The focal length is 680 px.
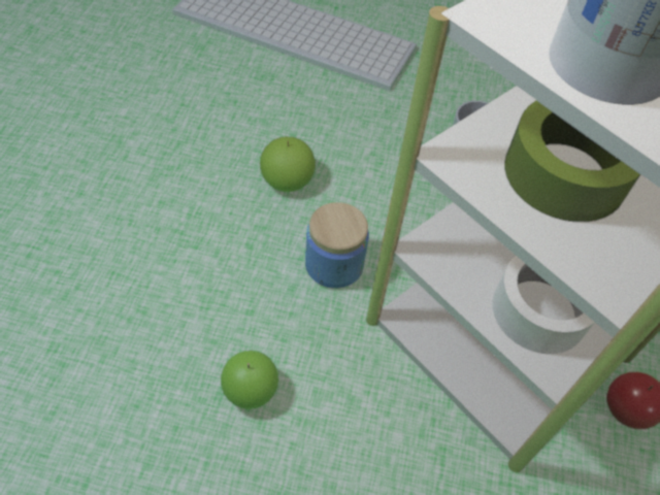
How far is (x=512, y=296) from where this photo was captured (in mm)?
677

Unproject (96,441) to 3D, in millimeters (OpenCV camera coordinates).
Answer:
(-271, 226, 785)

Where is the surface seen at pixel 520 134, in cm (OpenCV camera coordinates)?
(16.7, -9.9, 59.3)

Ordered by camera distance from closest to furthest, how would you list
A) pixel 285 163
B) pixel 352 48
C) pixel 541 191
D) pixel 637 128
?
pixel 637 128 → pixel 541 191 → pixel 285 163 → pixel 352 48

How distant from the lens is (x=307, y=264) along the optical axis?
0.915 m

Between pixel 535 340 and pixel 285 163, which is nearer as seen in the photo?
pixel 535 340

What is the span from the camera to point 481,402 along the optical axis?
0.825 meters

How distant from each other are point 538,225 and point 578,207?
0.036 m

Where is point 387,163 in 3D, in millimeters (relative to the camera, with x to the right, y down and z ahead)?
(90, -133, 1066)

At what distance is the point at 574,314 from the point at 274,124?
0.584 meters

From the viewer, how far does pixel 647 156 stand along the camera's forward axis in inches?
17.22

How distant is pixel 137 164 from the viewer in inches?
40.72

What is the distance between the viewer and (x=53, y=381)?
2.705 ft

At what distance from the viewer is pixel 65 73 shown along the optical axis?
3.747 feet

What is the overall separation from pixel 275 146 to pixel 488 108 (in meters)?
0.375

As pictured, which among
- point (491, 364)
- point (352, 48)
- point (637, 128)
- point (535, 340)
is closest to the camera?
point (637, 128)

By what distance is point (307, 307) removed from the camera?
905 mm

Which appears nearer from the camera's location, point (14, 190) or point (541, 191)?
point (541, 191)

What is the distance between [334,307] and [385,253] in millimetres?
175

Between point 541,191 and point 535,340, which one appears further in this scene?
point 535,340

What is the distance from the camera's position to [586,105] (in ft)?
1.516

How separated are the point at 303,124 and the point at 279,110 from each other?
0.049 meters

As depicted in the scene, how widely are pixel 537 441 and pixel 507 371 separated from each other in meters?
0.147
